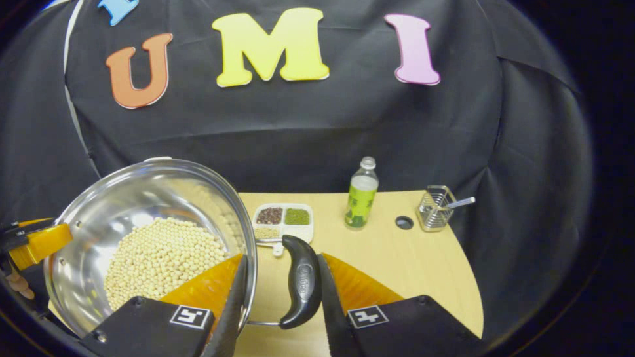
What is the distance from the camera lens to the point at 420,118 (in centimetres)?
66.5

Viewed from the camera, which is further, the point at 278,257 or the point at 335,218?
the point at 335,218

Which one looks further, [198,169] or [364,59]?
[364,59]

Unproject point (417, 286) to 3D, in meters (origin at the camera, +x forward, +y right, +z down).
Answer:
(0.371, 0.233, 0.264)

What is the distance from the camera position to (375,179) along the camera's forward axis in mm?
455

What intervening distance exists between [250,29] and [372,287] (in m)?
0.759

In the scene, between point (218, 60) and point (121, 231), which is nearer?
point (121, 231)

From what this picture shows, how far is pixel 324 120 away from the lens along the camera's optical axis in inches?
25.95

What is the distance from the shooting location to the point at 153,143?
60.6 cm

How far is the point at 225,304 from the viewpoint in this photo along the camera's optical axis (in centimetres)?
7.4

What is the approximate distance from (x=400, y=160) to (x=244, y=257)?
0.734 metres

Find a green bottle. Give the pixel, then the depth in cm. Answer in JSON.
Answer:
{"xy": [362, 201], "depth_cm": 46.8}

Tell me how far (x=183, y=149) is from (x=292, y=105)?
17.28 inches

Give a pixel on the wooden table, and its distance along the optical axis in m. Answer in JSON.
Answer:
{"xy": [421, 263], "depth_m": 0.428}

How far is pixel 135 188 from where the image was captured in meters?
0.183

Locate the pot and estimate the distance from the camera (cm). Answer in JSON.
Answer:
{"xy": [139, 210], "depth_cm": 18.9}

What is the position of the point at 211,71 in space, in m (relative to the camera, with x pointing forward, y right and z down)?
(0.543, -0.328, -0.402)

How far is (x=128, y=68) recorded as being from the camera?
40.8cm

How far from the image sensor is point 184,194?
7.86 inches

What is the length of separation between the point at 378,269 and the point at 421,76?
66.7 cm

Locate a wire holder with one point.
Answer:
[438,210]

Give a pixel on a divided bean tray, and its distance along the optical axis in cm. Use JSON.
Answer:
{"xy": [280, 219], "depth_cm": 53.6}
